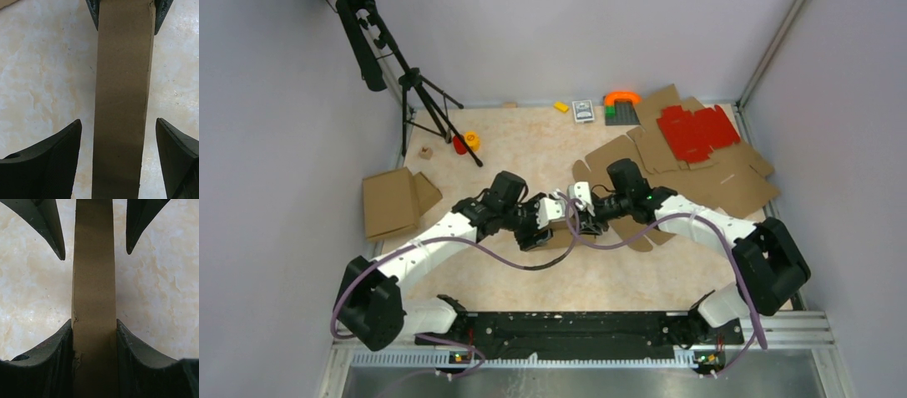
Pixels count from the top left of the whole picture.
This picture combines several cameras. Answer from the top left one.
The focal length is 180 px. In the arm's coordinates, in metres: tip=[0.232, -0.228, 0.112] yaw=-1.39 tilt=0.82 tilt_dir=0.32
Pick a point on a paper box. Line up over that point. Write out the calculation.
Paper box: at (124, 83)
Spot straight below the gripper: (119, 122)
Gap right in the picture ≈ 0.009 m
Gap up in the picture ≈ 0.031 m
Picture right, in the arm's axes = (cos(yaw), sin(yaw)) = (cos(-1.39), sin(-1.39)) = (0.180, -0.984)
Picture up, in the arm's axes = (-sin(yaw), cos(yaw)) = (0.984, 0.180)
Move = gap right × picture right + gap up × picture up = 0.009 × (0.180, -0.984) + 0.031 × (0.984, 0.180) = (0.032, -0.003) m
Target = tip + move = (0.232, -0.228) + (0.032, -0.003) = (0.264, -0.231) m
Length of the move = √(0.032² + (-0.003)²) = 0.032 m
Lined up to begin with (within 0.02 m)? 0.032 ≥ 0.02, so no
